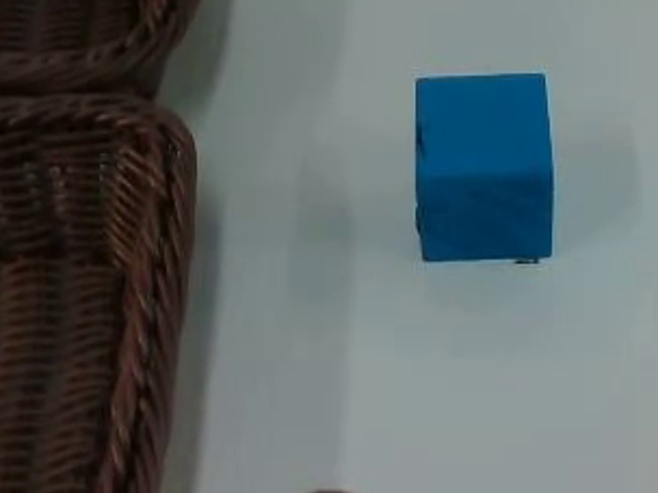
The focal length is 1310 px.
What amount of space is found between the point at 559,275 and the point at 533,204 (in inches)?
1.30

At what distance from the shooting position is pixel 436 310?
0.47 m

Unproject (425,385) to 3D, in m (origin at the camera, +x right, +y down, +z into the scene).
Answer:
(0.033, 0.048, 0.453)

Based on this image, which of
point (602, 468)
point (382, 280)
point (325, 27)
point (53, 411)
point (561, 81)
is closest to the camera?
point (602, 468)

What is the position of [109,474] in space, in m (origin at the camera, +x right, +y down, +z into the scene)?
(-0.061, 0.063, 0.374)

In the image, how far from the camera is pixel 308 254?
0.50 m

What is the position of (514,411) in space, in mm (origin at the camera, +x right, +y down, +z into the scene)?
(62, 56, 441)

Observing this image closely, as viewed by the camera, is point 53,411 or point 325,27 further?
point 325,27

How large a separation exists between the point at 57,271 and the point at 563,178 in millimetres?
193

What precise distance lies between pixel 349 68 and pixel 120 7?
10.3cm

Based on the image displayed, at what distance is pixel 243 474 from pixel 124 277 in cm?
9.0

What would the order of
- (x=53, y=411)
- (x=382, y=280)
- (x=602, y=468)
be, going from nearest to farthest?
(x=602, y=468) → (x=53, y=411) → (x=382, y=280)

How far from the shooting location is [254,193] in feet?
1.71

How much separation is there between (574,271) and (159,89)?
18.0cm

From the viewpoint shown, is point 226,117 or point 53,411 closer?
point 53,411

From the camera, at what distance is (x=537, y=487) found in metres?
0.42

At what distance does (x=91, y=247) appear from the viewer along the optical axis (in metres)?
0.49

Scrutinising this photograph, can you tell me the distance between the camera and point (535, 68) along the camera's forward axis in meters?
0.55

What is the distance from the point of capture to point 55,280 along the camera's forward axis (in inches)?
19.22

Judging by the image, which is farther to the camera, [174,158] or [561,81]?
[561,81]

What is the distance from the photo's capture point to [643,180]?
49.9 centimetres

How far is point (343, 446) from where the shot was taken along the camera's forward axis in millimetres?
441

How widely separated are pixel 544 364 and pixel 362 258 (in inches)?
3.23
